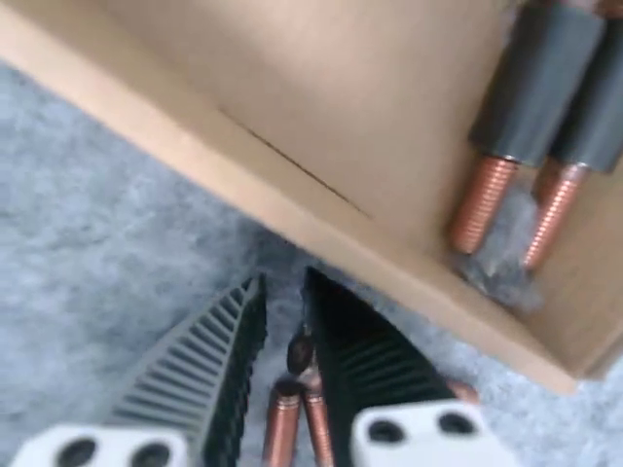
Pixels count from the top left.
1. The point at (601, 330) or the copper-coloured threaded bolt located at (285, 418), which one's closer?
point at (601, 330)
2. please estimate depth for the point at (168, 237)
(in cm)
11.0
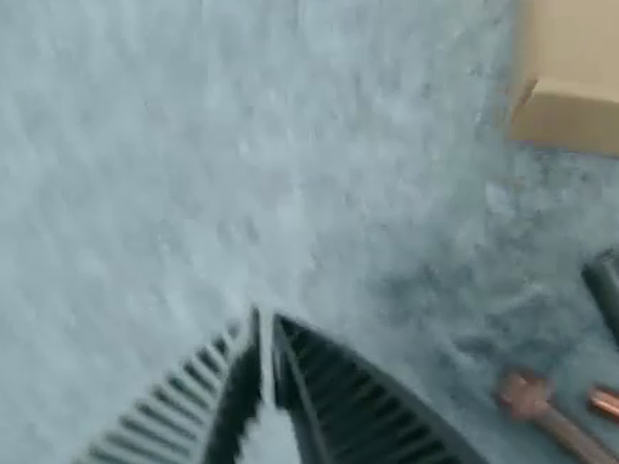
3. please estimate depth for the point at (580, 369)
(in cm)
20.4
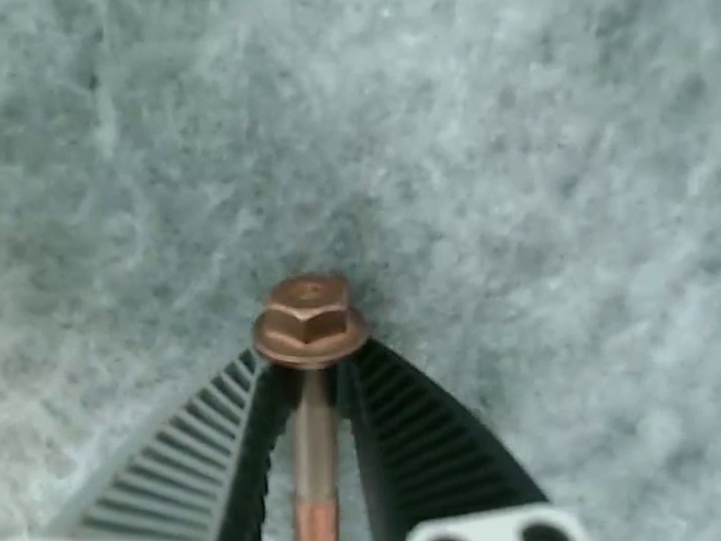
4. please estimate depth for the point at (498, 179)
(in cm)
10.7
